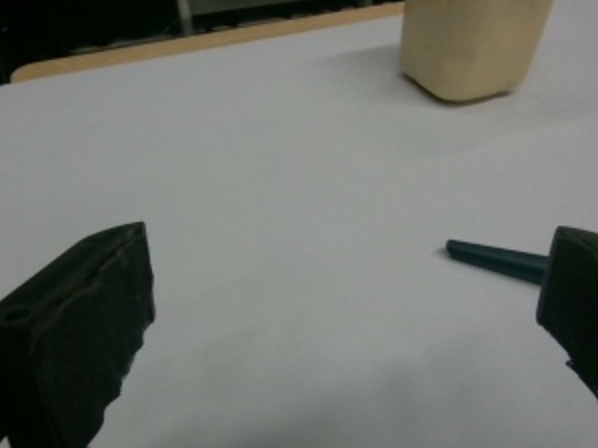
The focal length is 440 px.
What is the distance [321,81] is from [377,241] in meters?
0.193

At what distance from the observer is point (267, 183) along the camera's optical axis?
271mm

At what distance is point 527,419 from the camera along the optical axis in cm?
16.3

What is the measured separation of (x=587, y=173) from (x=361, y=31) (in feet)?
0.909

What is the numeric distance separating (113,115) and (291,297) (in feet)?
0.732

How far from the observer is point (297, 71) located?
389mm

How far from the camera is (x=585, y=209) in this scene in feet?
0.818

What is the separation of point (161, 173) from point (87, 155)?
5.9 cm

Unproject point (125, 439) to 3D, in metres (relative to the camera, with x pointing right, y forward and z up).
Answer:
(-0.065, 0.161, -0.080)

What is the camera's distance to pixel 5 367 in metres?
0.060

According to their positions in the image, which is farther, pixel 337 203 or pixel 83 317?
pixel 337 203

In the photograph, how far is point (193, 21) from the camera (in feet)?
5.851

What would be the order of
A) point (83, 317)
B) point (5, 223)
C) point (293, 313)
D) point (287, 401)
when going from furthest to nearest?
point (5, 223)
point (293, 313)
point (287, 401)
point (83, 317)

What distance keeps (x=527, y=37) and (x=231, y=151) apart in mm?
229

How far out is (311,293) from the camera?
0.208 m

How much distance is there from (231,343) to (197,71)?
0.929 ft

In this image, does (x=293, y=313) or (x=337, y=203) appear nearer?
(x=293, y=313)

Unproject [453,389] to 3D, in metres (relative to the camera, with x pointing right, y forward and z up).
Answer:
(0.062, 0.172, -0.067)

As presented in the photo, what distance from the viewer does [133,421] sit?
0.165 m

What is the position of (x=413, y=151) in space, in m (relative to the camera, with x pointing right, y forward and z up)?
(0.077, 0.294, 0.049)

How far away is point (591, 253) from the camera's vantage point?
0.079 meters

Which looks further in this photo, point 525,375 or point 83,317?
point 525,375

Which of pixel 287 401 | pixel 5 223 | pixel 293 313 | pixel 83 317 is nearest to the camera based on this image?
pixel 83 317
